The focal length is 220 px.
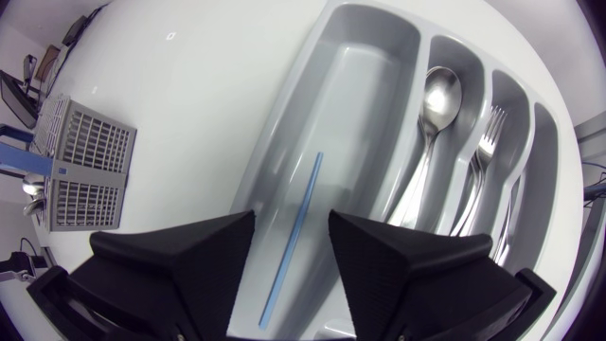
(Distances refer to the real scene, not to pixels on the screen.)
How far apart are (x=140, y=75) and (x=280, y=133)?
27.7cm

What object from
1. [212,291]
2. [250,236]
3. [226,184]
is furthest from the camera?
[226,184]

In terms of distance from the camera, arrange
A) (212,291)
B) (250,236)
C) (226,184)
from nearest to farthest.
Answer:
(212,291) → (250,236) → (226,184)

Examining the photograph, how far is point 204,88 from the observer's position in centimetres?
22.0

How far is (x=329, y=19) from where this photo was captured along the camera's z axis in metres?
0.146

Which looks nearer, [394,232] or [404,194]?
[394,232]

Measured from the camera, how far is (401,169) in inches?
4.71

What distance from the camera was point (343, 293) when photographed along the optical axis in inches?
4.58

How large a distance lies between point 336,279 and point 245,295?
101 mm

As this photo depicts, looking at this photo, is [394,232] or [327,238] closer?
[394,232]

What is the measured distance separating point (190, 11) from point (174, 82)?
0.487ft

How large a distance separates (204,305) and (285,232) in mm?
117

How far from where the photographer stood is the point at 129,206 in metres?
0.213

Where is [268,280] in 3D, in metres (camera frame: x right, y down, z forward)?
(-0.023, 0.108, 0.169)

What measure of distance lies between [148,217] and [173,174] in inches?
2.61

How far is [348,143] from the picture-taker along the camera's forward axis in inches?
7.10

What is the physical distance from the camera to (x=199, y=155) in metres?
0.205

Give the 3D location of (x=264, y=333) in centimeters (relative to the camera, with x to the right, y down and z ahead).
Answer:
(-2.9, 17.1, 15.9)

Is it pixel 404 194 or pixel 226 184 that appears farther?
pixel 226 184

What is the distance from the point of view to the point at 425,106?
15.5 centimetres

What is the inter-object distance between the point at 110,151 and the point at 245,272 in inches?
8.17

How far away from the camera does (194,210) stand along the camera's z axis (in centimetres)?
19.5

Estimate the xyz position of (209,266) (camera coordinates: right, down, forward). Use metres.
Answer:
(-0.032, 0.040, 0.069)
